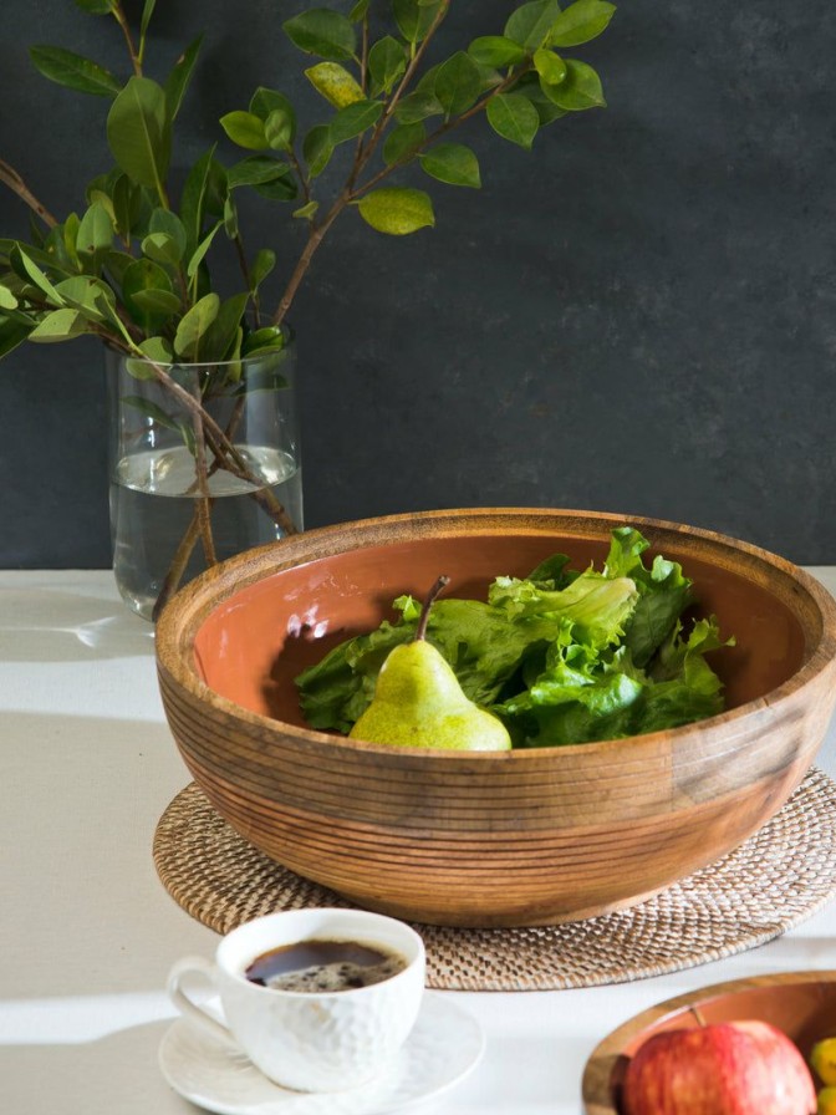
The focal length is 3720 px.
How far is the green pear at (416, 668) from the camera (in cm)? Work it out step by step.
Edge pixels: (440, 575), (440, 751)
Real size ≈ 8.2 cm
Size in the image = 751 - 575 = 176 px
Depth = focal length * real size / size in the image = 3720 * 8.2 / 176 = 173.3 cm
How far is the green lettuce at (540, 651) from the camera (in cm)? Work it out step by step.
Edge pixels: (306, 723), (692, 601)
Real size ≈ 20.4 cm
Size in the image = sqrt((692 - 306)^2 + (723 - 601)^2) = 405 px
Depth = focal length * real size / size in the image = 3720 * 20.4 / 405 = 187.4 cm
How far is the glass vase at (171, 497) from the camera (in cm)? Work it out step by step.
Edge pixels: (136, 364), (136, 614)
Real size ≈ 14.3 cm
Size in the image = 614 - 364 = 250 px
Depth = focal length * real size / size in the image = 3720 * 14.3 / 250 = 212.8 cm
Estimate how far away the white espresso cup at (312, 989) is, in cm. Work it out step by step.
Edge pixels: (169, 991), (425, 991)
Real size ≈ 10.9 cm
Size in the image = 425 - 169 = 256 px
Depth = focal length * real size / size in the image = 3720 * 10.9 / 256 = 158.4 cm
